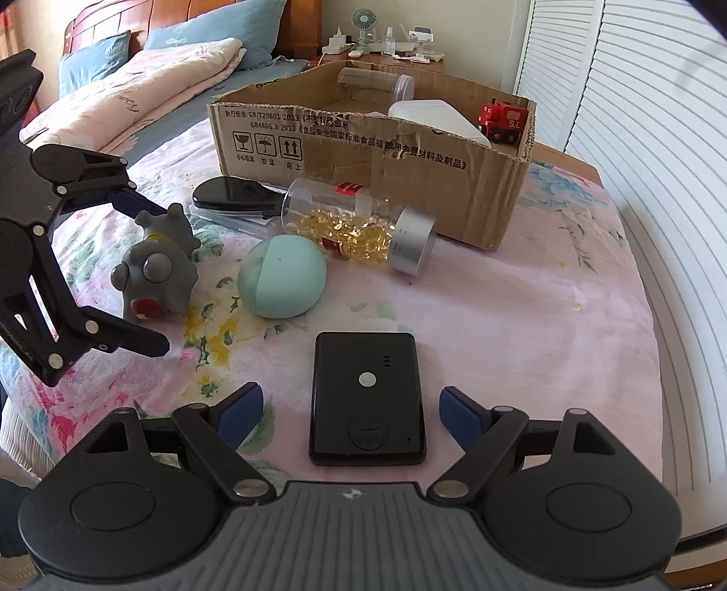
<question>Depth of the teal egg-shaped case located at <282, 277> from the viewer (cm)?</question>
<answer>Maybe 18.0 cm.</answer>
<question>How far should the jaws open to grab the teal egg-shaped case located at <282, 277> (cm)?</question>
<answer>5.2 cm wide.</answer>
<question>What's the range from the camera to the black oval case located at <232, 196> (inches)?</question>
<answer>The black oval case located at <232, 196> sits about 9.0 in away.</answer>
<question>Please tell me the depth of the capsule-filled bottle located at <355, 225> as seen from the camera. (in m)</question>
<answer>It's about 0.198 m away.</answer>
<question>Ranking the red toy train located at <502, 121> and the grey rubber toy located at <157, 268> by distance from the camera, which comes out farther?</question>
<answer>I'd go with the red toy train.</answer>
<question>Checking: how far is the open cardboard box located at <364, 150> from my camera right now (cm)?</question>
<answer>Depth: 20.8 cm.</answer>
